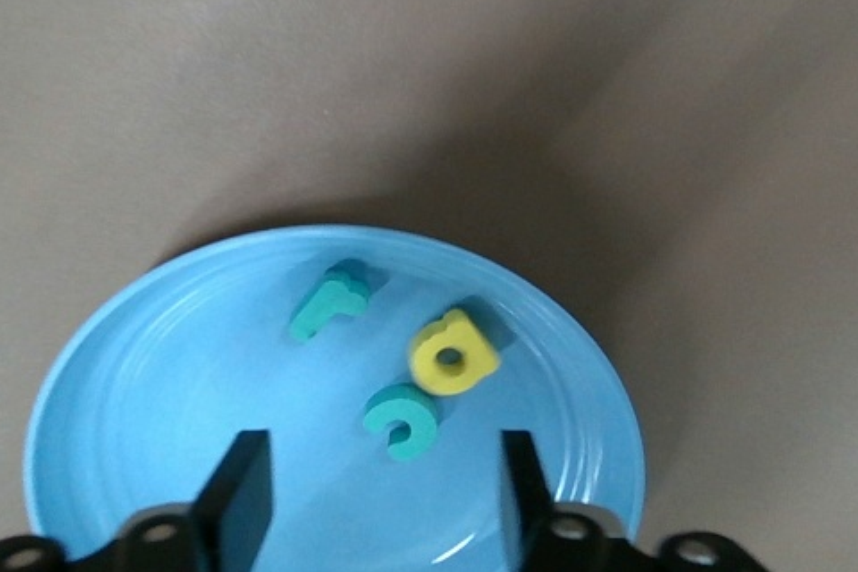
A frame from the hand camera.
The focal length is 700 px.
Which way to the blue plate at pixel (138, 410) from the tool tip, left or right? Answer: Measured against the claw, the blue plate at pixel (138, 410) lies left.
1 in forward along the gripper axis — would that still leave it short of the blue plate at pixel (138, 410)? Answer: Yes.
